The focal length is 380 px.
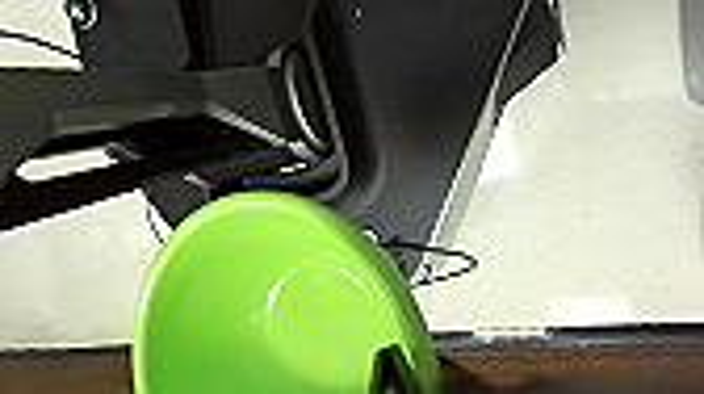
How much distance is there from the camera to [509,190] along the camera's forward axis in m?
0.688

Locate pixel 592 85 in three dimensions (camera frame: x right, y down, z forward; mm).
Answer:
(388, -179, 607)

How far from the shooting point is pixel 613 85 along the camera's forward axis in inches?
23.54

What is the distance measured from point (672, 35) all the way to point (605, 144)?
175 millimetres

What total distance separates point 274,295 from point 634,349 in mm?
770

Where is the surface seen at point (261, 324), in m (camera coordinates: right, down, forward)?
(-0.043, 0.062, 0.182)

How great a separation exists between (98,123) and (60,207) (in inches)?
2.08

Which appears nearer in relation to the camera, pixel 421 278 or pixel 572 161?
pixel 421 278

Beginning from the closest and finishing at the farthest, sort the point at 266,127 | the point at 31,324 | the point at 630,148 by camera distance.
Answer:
1. the point at 266,127
2. the point at 630,148
3. the point at 31,324

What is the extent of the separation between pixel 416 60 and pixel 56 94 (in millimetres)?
310

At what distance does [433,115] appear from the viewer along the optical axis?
0.393 m

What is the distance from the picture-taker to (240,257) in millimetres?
172

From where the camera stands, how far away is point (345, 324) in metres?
0.170

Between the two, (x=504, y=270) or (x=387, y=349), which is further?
(x=504, y=270)

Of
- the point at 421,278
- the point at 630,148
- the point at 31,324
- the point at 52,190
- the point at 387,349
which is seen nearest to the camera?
the point at 387,349

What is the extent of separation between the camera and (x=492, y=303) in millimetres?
751

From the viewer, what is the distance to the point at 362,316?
0.543 ft

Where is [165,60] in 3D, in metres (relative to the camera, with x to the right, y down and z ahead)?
(-0.262, -0.193, 0.535)

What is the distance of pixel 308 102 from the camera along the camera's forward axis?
38.2 cm

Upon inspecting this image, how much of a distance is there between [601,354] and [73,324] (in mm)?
1527

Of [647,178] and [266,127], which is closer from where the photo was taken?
[266,127]

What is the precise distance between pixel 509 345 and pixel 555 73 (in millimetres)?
524

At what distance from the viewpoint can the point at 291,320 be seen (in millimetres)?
180
